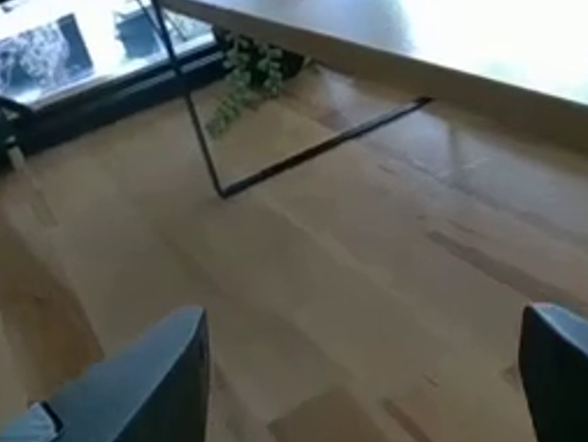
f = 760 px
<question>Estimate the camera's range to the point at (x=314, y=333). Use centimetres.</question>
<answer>37.0 centimetres</answer>
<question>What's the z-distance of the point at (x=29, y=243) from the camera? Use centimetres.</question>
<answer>54.2 centimetres</answer>
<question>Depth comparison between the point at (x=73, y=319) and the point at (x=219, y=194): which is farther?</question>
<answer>the point at (x=219, y=194)</answer>
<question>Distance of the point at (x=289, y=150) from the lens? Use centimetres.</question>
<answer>56.8 centimetres</answer>
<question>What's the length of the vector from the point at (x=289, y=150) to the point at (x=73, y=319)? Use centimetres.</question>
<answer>21.1 centimetres</answer>
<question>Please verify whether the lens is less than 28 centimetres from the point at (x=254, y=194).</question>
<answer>no</answer>
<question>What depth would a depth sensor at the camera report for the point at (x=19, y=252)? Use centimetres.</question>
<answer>53.1 centimetres</answer>
